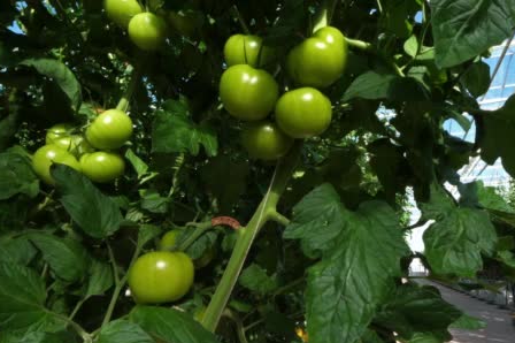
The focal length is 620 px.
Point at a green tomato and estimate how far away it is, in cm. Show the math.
Pixel: (161, 277)
Opposite edges: (129, 287), (193, 267)
Apparent size = sqrt((193 - 129)^2 + (287 - 267)^2) = 67 px
Real size ≈ 7.0 cm
Depth = focal length * real size / apparent size = 620 * 7.0 / 67 = 64.8 cm
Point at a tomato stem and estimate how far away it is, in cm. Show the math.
Pixel: (250, 236)
Opposite edges: (206, 328), (298, 144)
Apparent size = sqrt((298 - 206)^2 + (328 - 144)^2) = 206 px
Real size ≈ 21.6 cm
Depth = focal length * real size / apparent size = 620 * 21.6 / 206 = 65.0 cm
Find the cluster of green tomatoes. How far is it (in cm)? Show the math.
Pixel: (264, 90)
Opposite edges: (241, 134), (343, 35)
Apparent size = sqrt((343 - 241)^2 + (134 - 35)^2) = 142 px
Real size ≈ 14.5 cm
Depth = focal length * real size / apparent size = 620 * 14.5 / 142 = 63.3 cm
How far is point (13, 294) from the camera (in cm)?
54.4
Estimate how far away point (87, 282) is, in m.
0.659
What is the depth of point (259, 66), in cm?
65.3
